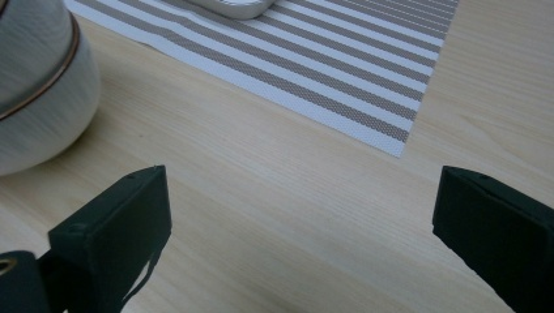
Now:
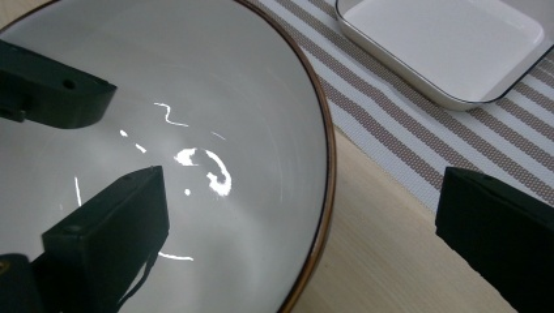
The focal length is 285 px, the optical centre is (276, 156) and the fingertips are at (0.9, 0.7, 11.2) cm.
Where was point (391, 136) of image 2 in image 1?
[207, 48]
